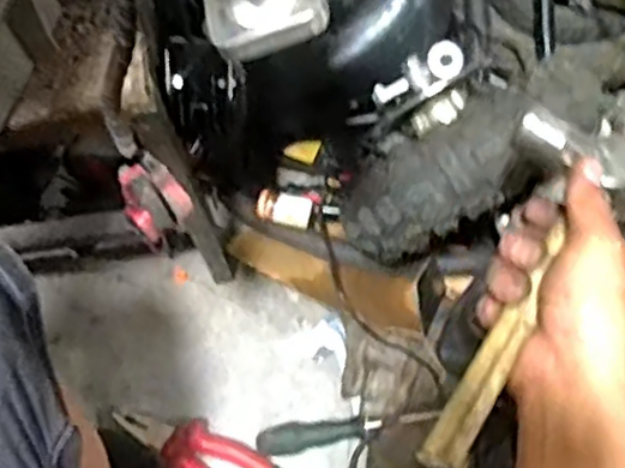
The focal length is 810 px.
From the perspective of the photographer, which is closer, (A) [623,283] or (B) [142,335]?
(A) [623,283]

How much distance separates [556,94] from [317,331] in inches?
15.28

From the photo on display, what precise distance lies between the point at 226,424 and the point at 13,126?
417 millimetres

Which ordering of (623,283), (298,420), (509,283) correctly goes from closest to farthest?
(623,283) < (509,283) < (298,420)

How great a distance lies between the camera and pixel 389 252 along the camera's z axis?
72.8 cm

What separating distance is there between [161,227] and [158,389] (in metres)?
0.38

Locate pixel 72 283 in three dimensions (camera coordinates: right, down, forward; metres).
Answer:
(-0.267, 0.056, 0.911)

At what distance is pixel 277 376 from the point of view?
885 millimetres

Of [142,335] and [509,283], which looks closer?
[509,283]

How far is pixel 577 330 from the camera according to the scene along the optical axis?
15.66 inches

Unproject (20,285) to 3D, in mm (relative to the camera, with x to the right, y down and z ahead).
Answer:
(-167, 29, 470)

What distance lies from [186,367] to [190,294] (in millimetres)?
82

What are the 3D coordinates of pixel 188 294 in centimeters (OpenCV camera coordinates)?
(-13.8, 6.8, 91.1)

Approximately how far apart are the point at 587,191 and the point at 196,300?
0.56 meters

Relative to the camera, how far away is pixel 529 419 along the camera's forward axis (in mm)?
413

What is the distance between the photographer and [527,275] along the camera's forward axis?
0.45 metres

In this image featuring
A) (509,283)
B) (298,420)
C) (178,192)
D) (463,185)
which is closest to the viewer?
(509,283)

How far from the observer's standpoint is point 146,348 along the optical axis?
0.90m

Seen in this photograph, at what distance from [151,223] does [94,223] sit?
0.825 feet

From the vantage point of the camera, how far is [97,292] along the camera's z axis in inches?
35.80

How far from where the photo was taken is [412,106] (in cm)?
74.4

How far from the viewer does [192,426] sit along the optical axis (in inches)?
33.35

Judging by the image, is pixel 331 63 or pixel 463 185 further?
pixel 331 63
